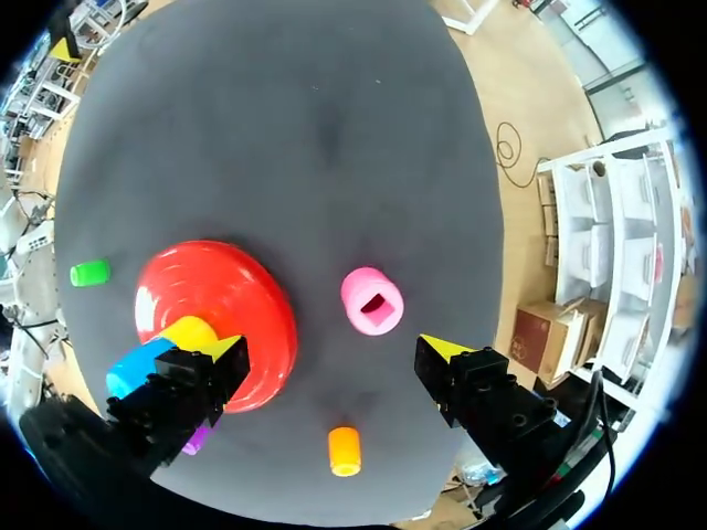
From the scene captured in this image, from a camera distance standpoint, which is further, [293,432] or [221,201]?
[293,432]

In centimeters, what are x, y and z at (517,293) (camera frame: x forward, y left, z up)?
(99.6, -96.5, -19.2)

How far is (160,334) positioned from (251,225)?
0.386 ft

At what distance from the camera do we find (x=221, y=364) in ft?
0.241

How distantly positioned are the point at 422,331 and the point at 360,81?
245 mm

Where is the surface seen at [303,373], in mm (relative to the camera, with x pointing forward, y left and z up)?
(201, 35, -110)

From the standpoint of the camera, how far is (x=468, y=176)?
0.186 m

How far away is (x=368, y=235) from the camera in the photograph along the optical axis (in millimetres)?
190

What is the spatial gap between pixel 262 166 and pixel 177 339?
15.5 centimetres

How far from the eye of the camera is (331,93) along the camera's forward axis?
17.7 centimetres

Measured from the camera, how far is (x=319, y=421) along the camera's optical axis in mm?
207

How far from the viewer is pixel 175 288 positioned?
0.167m

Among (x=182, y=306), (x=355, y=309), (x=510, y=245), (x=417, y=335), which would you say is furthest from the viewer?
(x=510, y=245)

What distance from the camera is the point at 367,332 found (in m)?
0.143

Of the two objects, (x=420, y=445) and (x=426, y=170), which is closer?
(x=426, y=170)

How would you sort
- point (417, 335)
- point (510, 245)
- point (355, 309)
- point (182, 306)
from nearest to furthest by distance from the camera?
point (355, 309) < point (182, 306) < point (417, 335) < point (510, 245)

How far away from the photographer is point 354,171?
0.607 feet

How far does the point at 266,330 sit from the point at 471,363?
5.82 inches

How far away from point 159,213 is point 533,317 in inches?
55.74

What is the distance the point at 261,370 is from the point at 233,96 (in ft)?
0.852

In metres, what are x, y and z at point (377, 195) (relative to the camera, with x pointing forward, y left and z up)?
(0.187, -0.030, 0.051)

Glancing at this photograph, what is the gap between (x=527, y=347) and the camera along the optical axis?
2.939 feet
